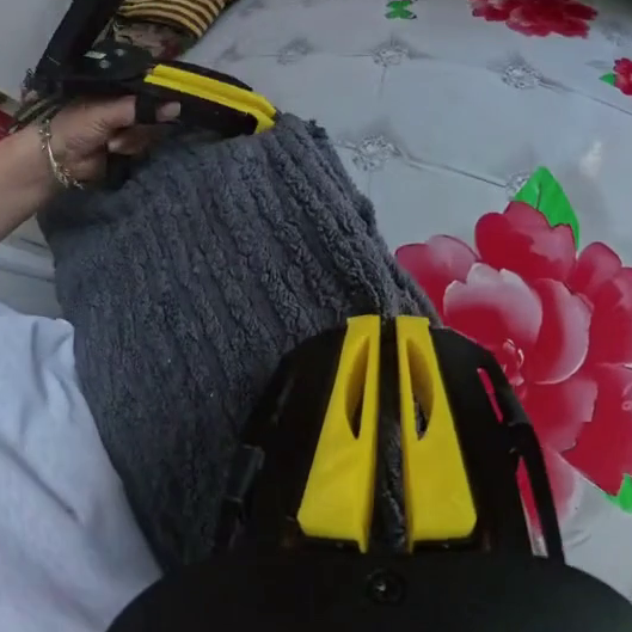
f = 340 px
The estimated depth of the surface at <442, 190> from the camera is 0.237 m.
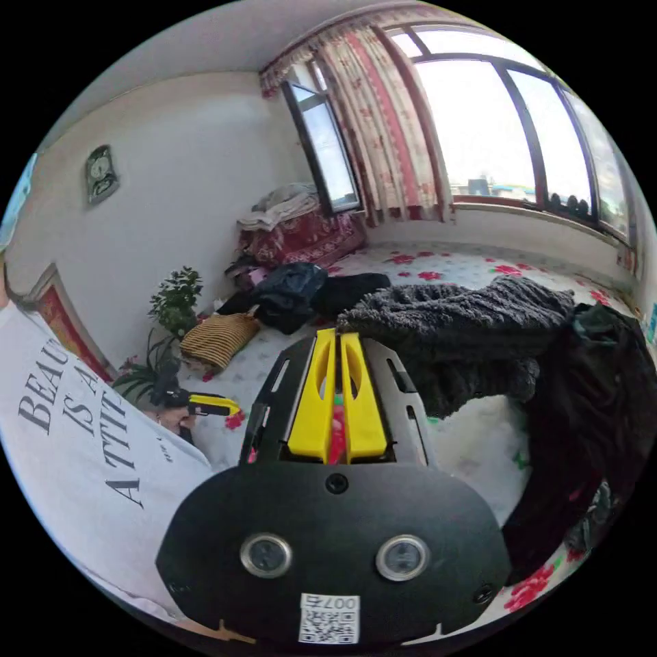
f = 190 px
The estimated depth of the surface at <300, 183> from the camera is 1.748 m.
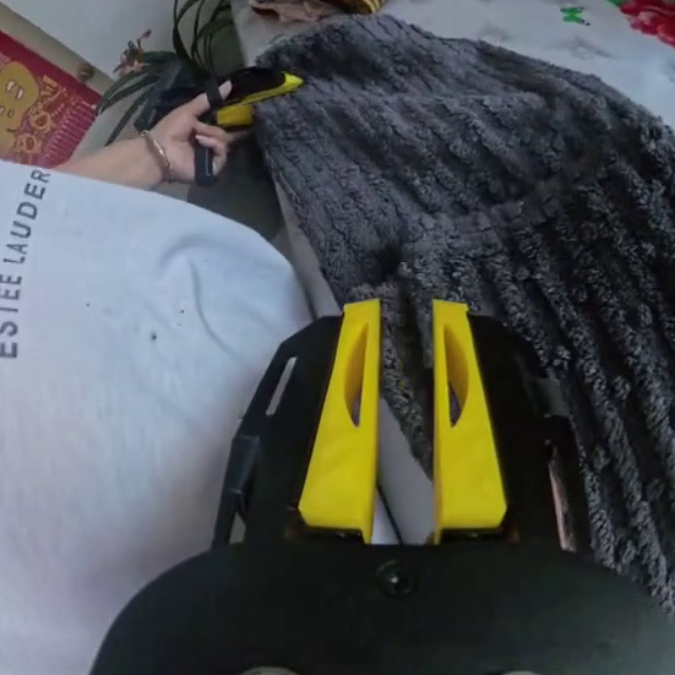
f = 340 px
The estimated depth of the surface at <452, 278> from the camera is 0.273 m.
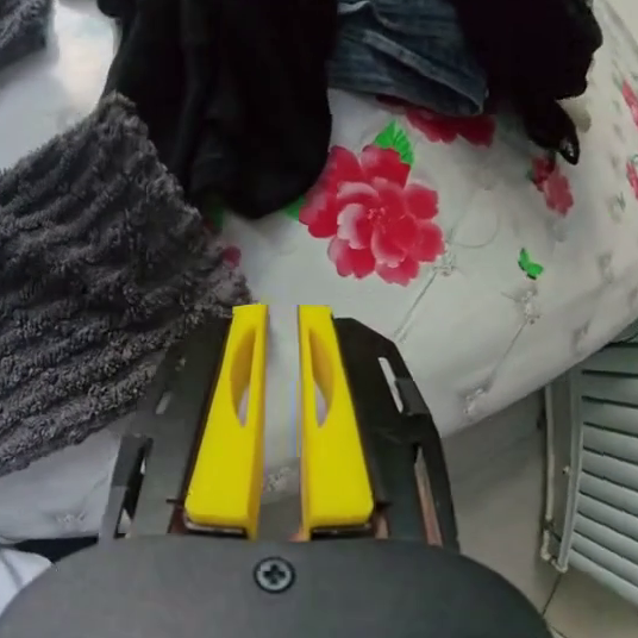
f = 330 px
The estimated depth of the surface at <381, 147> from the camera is 0.361 m.
